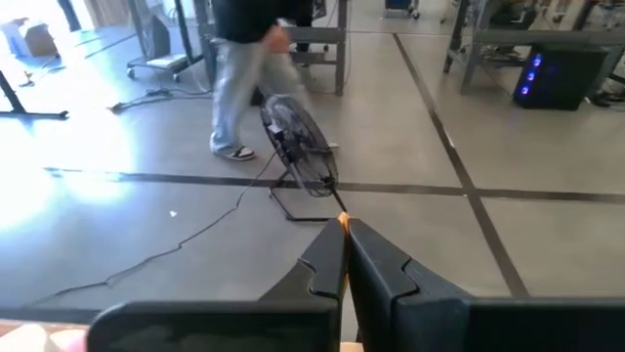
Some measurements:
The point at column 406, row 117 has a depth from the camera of 2.58 meters.
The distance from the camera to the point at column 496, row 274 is 1.38 meters.
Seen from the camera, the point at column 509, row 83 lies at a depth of 3.18 meters.
